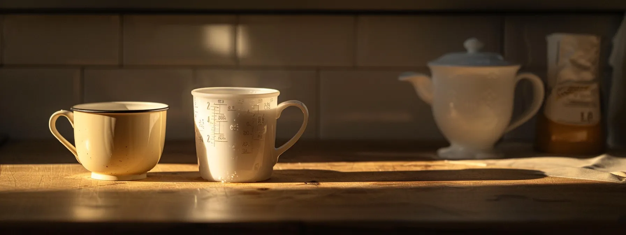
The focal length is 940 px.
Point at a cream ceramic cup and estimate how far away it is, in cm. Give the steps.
Pixel: (116, 138)
Endpoints: (52, 133), (165, 139)
Size in pixels = √((165 - 52)² + (139 - 133)²) = 113 px
Physical size ≈ 13.1 cm
Depth = focal length × physical size / size in pixels = 940 × 13.1 / 113 = 109.0 cm
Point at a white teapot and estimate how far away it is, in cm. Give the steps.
Pixel: (473, 99)
Endpoints: (428, 63), (511, 129)
Size in pixels = √((511 - 428)² + (129 - 63)²) = 106 px
Physical size ≈ 14.4 cm
Depth = focal length × physical size / size in pixels = 940 × 14.4 / 106 = 127.7 cm
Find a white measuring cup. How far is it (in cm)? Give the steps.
Pixel: (239, 132)
Endpoints: (199, 167), (279, 93)
Size in pixels = √((279 - 199)² + (167 - 93)²) = 109 px
Physical size ≈ 12.7 cm
Depth = focal length × physical size / size in pixels = 940 × 12.7 / 109 = 109.5 cm
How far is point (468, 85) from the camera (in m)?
1.251
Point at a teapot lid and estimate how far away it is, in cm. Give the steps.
Pixel: (471, 57)
Endpoints: (428, 63), (516, 64)
Size in pixels = √((516 - 428)² + (64 - 63)²) = 88 px
Physical size ≈ 11.8 cm
Depth = focal length × physical size / size in pixels = 940 × 11.8 / 88 = 126.0 cm
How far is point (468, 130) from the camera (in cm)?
127.8
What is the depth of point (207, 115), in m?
1.086
